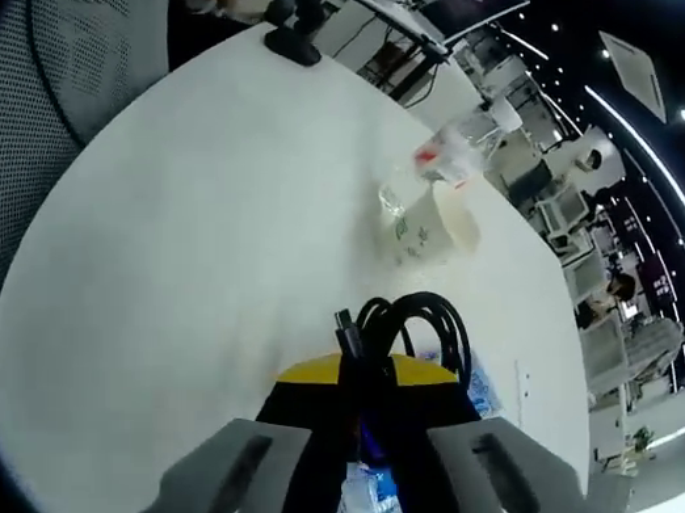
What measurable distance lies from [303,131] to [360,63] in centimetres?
147.4

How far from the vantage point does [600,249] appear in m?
2.207

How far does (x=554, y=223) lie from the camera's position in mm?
2281

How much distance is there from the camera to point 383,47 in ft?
4.359

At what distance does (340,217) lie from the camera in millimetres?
266

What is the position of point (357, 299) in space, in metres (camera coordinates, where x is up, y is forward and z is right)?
(-0.037, 0.235, 0.013)

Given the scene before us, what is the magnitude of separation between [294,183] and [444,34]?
522mm

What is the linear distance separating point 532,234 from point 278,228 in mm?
763

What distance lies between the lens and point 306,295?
0.210 meters

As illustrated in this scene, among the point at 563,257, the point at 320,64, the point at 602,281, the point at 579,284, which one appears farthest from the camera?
the point at 563,257

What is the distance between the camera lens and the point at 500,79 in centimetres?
410.7

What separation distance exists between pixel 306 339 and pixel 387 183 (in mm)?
226

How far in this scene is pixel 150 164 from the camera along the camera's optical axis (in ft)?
0.563

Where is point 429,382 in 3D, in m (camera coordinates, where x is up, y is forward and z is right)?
(-0.044, 0.085, 0.029)

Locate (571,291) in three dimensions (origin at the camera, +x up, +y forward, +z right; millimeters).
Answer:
(-346, 1761, 1933)

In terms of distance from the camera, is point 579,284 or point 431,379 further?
point 579,284

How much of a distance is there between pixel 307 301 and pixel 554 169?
4038 mm

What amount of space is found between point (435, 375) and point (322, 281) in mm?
145

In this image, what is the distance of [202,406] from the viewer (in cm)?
13.4

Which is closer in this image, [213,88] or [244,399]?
[244,399]

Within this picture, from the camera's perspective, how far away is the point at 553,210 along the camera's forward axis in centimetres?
232.8

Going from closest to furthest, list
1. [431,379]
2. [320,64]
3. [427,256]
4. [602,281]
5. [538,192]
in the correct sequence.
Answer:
[431,379], [427,256], [320,64], [602,281], [538,192]

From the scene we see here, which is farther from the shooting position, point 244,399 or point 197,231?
point 197,231
